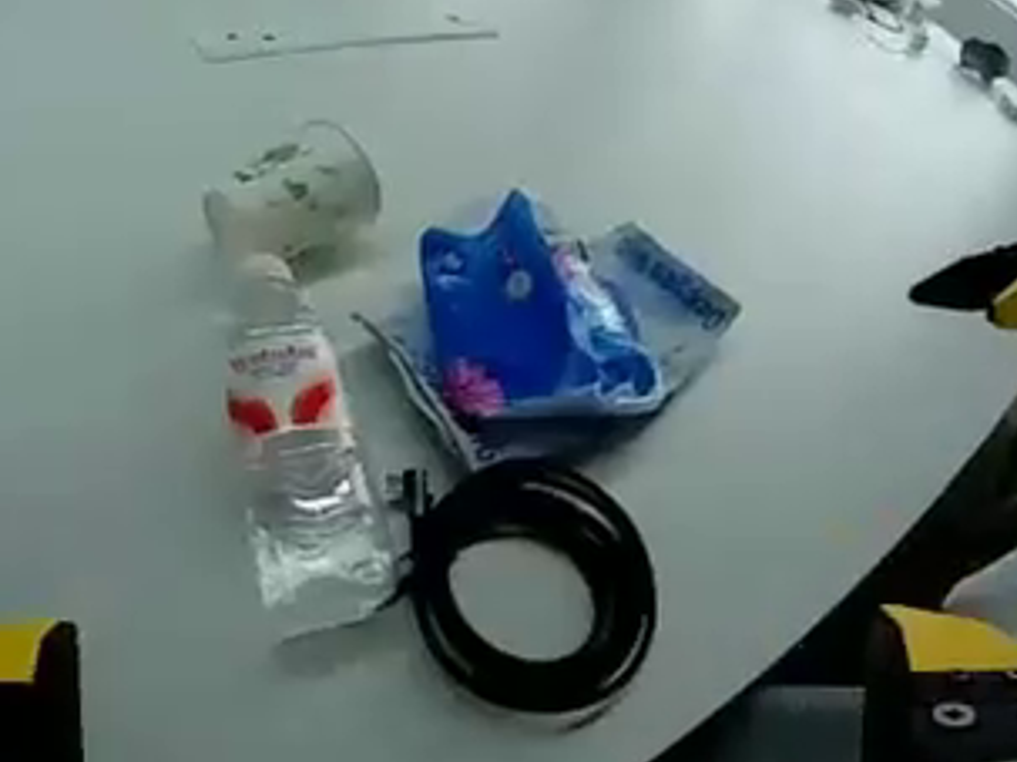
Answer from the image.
Operator: If the white paper cup had to be moved to sit on the centre marker, should it go right or left?
(A) right
(B) left
Robot: A
Operator: For the white paper cup to come early in a sideways sweep across the picture, which side should the sweep start on, left or right?
(A) right
(B) left
Robot: B
Operator: After turning this image 90 degrees to the left, is the untouched bottle near (x=327, y=565) in the bottom or top half?
(A) bottom
(B) top
Robot: A
